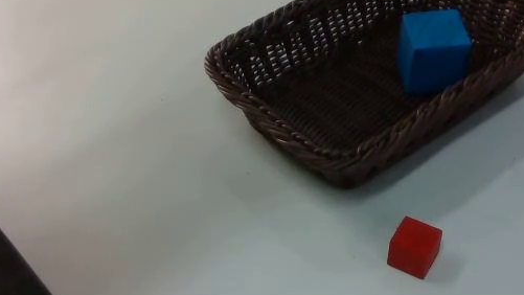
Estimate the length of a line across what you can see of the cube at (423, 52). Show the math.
Real size ≈ 6.8 cm
Edges: (396, 52), (471, 52)
Size in pixels = 471 − 396 = 75 px
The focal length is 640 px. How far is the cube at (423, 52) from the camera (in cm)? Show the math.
Depth = focal length × real size / size in pixels = 640 × 6.8 / 75 = 58.0 cm
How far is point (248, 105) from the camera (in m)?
0.518
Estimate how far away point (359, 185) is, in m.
0.532
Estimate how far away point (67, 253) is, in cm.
50.3
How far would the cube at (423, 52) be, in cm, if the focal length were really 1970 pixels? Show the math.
Depth = focal length × real size / size in pixels = 1970 × 6.8 / 75 = 178.6 cm
